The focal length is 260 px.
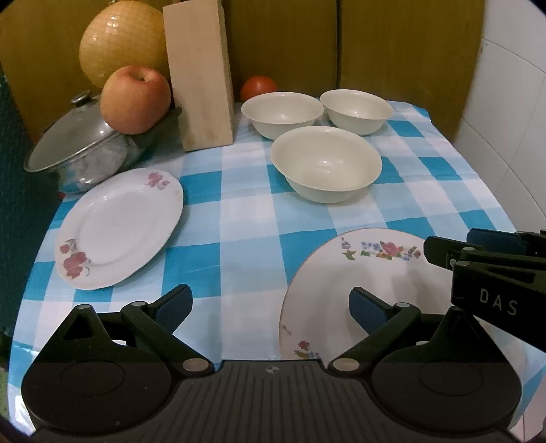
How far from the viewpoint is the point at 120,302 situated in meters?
0.197

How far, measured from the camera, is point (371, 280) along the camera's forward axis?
0.616ft

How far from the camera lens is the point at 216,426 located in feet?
0.126

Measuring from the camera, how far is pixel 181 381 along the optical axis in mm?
52

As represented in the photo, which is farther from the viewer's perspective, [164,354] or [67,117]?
[67,117]

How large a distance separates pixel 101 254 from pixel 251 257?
162 millimetres

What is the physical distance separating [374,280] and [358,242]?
34mm

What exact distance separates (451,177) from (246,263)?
0.989 ft

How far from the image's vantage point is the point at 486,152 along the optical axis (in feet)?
1.429

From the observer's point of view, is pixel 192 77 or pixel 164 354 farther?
pixel 192 77

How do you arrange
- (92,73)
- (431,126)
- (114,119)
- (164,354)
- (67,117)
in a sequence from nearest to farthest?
(164,354) → (114,119) → (92,73) → (67,117) → (431,126)

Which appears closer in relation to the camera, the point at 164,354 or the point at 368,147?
the point at 164,354

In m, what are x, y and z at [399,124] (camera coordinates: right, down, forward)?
(0.219, -0.185, 0.381)

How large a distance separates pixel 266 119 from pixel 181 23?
0.191m

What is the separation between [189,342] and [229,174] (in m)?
0.199

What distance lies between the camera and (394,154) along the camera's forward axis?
1.056 feet

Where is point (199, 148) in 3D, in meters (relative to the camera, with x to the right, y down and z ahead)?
(-0.104, -0.115, 0.336)

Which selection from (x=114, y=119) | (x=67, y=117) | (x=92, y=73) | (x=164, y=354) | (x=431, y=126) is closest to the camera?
(x=164, y=354)

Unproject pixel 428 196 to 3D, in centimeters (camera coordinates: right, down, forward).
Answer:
(18.8, -4.2, 26.8)

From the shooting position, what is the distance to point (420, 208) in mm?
255

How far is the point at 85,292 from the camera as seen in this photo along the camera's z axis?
0.665 ft

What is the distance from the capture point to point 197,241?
0.238 m

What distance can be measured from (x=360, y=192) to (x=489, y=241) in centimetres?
16.1
